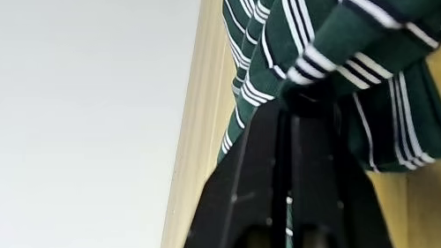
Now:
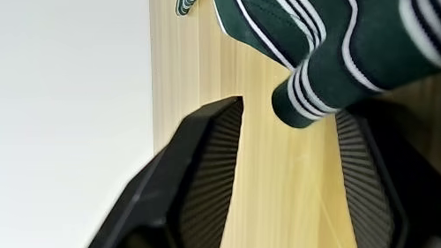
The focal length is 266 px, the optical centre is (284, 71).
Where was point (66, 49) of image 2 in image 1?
[102, 199]
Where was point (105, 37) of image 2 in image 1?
[142, 185]
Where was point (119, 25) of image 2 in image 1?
[158, 172]
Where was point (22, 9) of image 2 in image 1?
[74, 159]
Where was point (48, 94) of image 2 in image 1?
out of view
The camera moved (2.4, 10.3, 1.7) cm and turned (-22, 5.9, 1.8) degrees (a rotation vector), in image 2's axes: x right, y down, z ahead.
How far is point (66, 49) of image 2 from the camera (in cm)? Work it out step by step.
In image 1: (102, 199)
Lens distortion: small
Corrected for the turn = (102, 199) rotated by (22, -5.9, -1.8) degrees = (84, 99)
Parallax in y = 99 - 49 = 50 px
Pixels from centre = 99 - 71 = 28 px
Depth = (focal length * move down - pixels from centre * move ahead) / parallax = (266 * 10.3 - 28 * 1.7) / 50 = (2739.8 - 47.6) / 50 = 2692.2 / 50 = 53.8 cm
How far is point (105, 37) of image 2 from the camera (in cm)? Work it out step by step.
In image 1: (142, 185)
Lens distortion: small
Corrected for the turn = (142, 185) rotated by (22, -5.9, -1.8) degrees = (121, 84)
Parallax in y = 84 - 37 = 47 px
Pixels from centre = 84 - 71 = 13 px
Depth = (focal length * move down - pixels from centre * move ahead) / parallax = (266 * 10.3 - 13 * 1.7) / 47 = (2739.8 - 22.1) / 47 = 2717.7 / 47 = 57.8 cm
